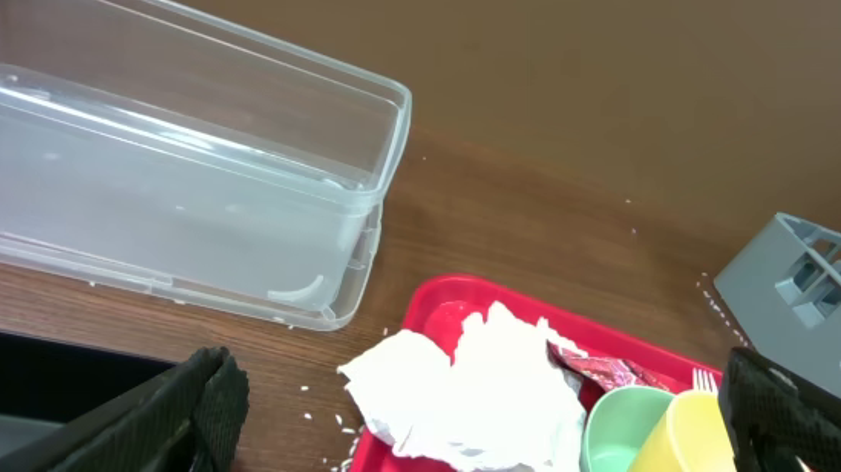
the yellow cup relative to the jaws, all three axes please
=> 0.115 m to the right, then 0.161 m down, then 0.103 m forward.
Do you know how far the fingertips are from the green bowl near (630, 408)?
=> About 0.239 m.
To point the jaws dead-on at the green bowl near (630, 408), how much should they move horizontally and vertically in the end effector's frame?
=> 0.089 m to the right, then 0.172 m down.
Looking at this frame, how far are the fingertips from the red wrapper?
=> About 0.270 m.
